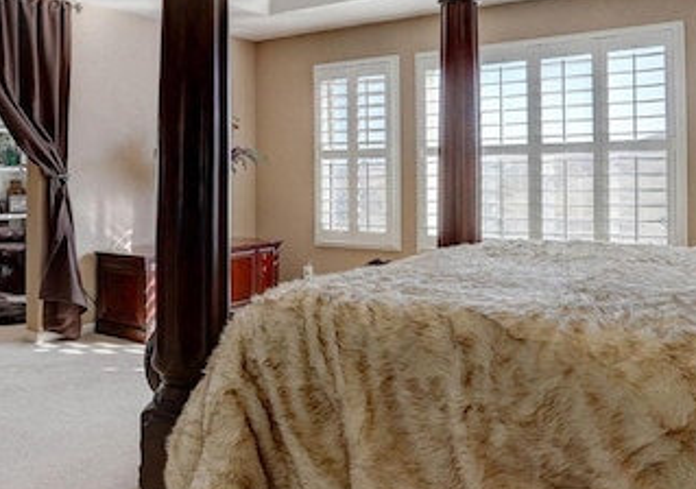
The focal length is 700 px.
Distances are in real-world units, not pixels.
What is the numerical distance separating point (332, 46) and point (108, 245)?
2.66 m

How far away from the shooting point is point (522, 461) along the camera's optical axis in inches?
62.6

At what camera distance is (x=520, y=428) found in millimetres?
1588

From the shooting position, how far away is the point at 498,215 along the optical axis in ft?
18.4

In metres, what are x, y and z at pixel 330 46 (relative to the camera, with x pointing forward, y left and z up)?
(6.29, 0.17, 1.80)

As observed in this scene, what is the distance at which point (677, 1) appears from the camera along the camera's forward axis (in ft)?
15.9

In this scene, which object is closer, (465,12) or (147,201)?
(465,12)

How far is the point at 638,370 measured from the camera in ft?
4.92

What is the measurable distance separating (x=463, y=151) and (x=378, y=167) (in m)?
2.46

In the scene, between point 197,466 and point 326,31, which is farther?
point 326,31

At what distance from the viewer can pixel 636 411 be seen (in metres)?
1.48

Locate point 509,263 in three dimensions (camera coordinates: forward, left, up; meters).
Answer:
(2.67, -0.58, -0.06)

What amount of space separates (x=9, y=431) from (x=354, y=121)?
3.93 meters

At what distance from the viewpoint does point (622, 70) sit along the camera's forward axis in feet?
16.6

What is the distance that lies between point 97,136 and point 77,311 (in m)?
1.37

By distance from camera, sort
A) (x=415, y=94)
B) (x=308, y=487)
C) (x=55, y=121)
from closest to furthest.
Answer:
(x=308, y=487) < (x=55, y=121) < (x=415, y=94)

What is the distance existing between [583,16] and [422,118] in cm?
141

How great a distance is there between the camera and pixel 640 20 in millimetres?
4973

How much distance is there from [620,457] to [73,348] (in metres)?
4.18

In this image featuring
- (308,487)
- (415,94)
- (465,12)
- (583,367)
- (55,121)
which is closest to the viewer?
(583,367)

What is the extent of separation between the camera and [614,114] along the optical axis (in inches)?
201

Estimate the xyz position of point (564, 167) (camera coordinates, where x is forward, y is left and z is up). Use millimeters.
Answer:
(5308, -1556, 579)

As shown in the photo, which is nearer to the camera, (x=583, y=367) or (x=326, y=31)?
(x=583, y=367)
